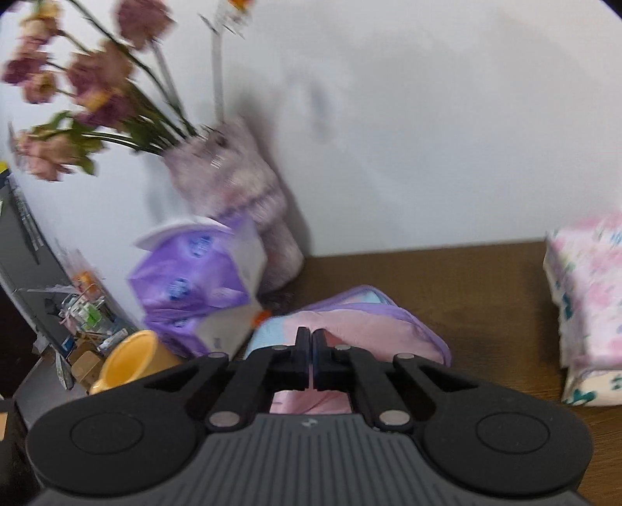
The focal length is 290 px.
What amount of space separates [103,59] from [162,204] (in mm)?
464

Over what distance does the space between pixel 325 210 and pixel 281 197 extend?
0.07 metres

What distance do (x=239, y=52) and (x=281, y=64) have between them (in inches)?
2.85

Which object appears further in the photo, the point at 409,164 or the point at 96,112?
the point at 409,164

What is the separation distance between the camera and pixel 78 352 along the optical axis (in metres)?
1.34

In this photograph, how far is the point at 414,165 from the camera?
0.33 meters

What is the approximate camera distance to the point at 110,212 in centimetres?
77.3

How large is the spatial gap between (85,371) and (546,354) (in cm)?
192.2

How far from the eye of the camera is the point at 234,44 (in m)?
0.32

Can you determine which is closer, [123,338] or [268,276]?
[268,276]

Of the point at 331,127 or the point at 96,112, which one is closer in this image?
the point at 96,112

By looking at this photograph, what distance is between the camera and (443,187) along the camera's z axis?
0.33 meters

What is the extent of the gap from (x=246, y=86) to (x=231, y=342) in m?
0.35

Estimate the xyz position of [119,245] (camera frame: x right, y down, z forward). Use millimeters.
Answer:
(-689, -61, 878)

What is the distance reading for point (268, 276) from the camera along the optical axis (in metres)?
0.40

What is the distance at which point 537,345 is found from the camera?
0.19 meters

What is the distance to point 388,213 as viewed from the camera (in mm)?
385

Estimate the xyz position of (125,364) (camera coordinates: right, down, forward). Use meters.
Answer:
(-0.236, 0.129, 0.297)

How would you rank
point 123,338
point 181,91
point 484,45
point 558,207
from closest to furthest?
point 484,45 → point 558,207 → point 181,91 → point 123,338

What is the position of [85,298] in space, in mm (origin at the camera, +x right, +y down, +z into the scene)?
(-1262, 198, 1247)

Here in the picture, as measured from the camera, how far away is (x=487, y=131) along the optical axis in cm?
26.2

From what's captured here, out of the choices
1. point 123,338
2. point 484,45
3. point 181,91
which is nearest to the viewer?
point 484,45

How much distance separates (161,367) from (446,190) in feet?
1.29
